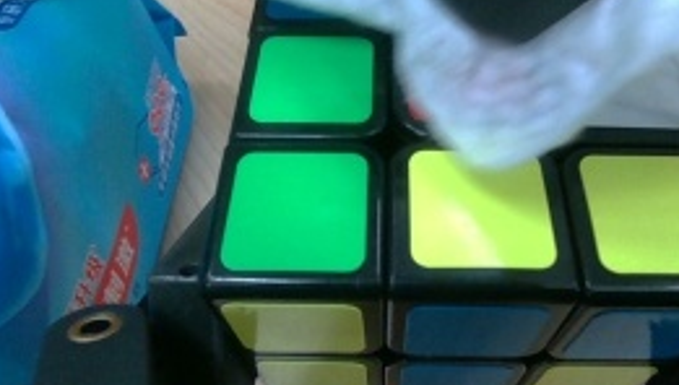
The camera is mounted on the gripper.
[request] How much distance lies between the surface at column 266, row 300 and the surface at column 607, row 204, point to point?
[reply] 1.6 inches
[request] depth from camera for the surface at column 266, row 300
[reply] 2.5 inches
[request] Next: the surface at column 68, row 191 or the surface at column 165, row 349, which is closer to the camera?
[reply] The surface at column 165, row 349
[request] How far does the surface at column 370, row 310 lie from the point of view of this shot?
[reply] 2.5 inches
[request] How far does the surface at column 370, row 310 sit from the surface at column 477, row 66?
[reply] 1.2 inches
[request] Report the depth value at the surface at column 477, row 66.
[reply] 2.5 inches
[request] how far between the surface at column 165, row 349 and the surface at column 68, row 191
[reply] 2.3 inches
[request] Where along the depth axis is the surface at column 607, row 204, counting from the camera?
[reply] 2.5 inches
